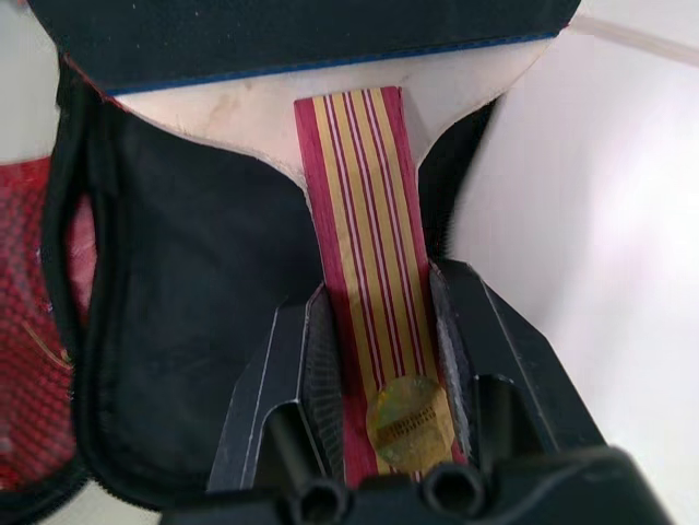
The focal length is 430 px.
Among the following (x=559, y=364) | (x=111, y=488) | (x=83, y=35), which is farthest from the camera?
(x=111, y=488)

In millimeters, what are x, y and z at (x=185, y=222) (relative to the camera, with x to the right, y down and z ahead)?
(-56, -14, 153)

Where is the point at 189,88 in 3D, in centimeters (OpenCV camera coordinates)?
(-3.6, -4.1, 10.0)

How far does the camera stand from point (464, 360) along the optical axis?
0.066 meters

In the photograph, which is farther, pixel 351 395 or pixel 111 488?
pixel 111 488

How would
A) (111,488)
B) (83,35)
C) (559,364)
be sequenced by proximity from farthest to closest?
(111,488), (83,35), (559,364)

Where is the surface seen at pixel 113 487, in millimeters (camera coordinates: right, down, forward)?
(-73, 71, 135)

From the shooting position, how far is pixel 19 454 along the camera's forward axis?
5.87 inches

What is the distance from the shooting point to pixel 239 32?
0.094m

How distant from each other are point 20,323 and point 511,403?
0.567 ft

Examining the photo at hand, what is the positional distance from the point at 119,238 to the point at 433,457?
0.426ft

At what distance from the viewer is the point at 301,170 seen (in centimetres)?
10.3

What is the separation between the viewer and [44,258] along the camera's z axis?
0.155 m

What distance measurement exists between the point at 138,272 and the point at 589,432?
14.4cm

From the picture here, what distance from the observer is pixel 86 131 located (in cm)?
16.4

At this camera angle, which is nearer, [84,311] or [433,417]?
[433,417]

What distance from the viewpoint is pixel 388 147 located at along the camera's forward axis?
98 millimetres

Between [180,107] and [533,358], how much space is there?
0.301 feet

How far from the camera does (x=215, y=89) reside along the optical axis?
100 mm

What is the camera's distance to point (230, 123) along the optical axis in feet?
0.333

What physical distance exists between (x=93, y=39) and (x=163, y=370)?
98mm

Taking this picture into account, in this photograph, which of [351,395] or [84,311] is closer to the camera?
[351,395]
